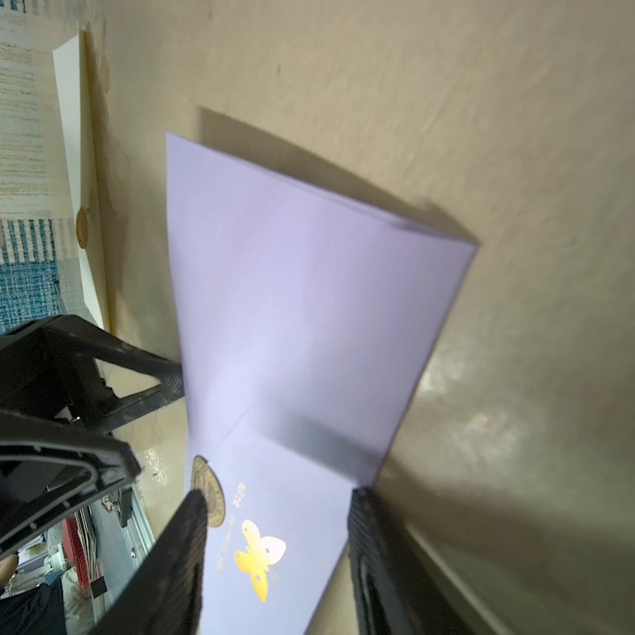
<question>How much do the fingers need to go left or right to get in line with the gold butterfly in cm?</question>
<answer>left: 0.6 cm</answer>
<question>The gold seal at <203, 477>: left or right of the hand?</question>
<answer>left</answer>
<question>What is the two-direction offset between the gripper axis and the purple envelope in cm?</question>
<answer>right: 1.0 cm / up: 5.2 cm</answer>
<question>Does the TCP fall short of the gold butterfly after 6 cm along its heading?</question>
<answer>no</answer>
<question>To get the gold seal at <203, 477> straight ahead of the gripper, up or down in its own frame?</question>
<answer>down</answer>
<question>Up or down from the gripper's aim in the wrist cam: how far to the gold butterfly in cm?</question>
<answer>down: 5.4 cm</answer>
